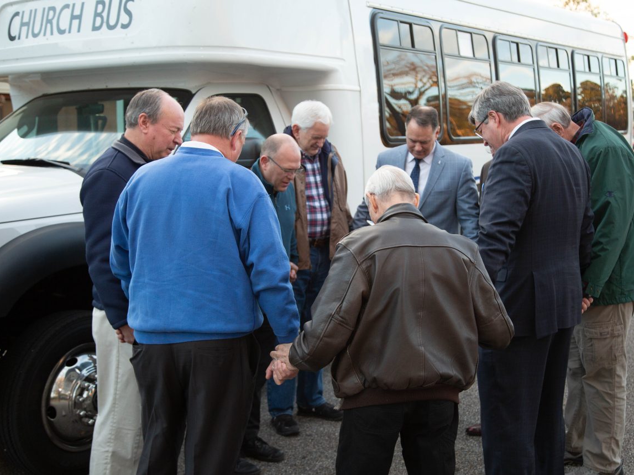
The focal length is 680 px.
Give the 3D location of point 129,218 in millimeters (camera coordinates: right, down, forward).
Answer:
(-731, -72, 2668)

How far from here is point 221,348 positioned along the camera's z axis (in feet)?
8.60

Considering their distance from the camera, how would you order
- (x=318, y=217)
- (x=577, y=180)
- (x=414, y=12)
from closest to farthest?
(x=577, y=180) → (x=318, y=217) → (x=414, y=12)

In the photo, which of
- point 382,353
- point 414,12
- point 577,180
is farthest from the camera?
point 414,12

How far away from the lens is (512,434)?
3.09 meters

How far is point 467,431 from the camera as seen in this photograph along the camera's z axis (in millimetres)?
4261

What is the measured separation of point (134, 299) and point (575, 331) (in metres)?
2.43

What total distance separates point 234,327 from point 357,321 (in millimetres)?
497

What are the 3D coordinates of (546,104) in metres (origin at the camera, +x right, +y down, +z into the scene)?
(1.26, -0.73, 3.73)

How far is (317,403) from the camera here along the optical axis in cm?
454

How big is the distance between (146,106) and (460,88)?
4.20 m

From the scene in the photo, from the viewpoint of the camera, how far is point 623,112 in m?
9.95

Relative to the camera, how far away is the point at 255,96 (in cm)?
485

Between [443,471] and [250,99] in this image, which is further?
[250,99]

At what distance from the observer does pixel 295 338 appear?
105 inches

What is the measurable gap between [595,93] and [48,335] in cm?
785

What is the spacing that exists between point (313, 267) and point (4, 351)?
72.9 inches

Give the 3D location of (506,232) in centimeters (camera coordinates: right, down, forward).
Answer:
(81, -2, 290)

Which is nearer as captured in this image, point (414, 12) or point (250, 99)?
point (250, 99)

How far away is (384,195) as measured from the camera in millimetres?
2594

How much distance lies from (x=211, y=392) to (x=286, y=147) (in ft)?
5.10

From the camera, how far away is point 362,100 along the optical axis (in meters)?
5.26

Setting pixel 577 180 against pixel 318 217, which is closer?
pixel 577 180
